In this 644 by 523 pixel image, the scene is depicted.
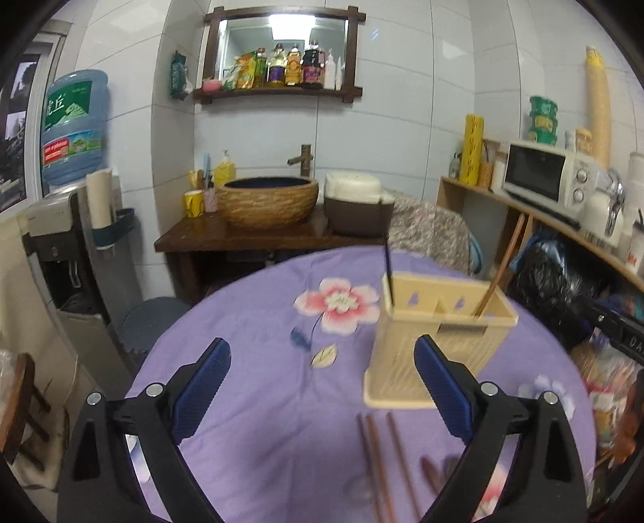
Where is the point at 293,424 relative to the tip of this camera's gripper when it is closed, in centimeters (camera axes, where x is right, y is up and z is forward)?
(-3.3, -14.3, 11.3)

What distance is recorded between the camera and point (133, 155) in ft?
1.958

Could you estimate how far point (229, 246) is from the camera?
74.7 cm

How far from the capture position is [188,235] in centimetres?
75.7

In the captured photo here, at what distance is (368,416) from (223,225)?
2.660ft

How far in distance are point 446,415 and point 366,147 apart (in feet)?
3.985

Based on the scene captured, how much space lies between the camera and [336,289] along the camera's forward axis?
499mm

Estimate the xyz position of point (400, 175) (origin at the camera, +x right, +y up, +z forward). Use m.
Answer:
(0.405, 0.490, 1.167)

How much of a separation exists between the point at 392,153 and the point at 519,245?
0.774 metres

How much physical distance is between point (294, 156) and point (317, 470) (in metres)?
1.150

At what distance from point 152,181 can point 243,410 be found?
792 millimetres

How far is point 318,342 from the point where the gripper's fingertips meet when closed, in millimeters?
249

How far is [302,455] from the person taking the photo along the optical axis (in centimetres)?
21.0

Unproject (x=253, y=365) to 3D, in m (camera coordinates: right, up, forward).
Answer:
(-0.096, -0.133, 0.317)

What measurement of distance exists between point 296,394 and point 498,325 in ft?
0.800

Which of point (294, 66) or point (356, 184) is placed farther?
point (294, 66)

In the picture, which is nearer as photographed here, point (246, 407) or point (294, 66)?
point (246, 407)

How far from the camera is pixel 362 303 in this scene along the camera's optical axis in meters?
0.464

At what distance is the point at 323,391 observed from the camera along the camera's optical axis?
289mm

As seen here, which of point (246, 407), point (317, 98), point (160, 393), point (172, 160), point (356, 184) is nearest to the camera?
point (160, 393)

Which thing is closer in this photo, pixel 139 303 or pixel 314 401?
pixel 314 401

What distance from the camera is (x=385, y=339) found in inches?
8.58

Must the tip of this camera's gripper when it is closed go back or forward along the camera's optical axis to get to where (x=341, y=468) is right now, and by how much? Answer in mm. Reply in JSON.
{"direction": "forward", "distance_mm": 67}

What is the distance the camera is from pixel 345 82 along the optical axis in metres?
0.887

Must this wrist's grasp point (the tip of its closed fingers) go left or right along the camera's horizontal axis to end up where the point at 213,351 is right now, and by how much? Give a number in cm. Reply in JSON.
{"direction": "left", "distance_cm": 4.4}

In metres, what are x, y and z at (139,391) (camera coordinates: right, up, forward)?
(-0.251, -0.167, 0.239)

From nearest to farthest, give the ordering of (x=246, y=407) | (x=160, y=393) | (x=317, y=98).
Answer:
(x=160, y=393) < (x=246, y=407) < (x=317, y=98)
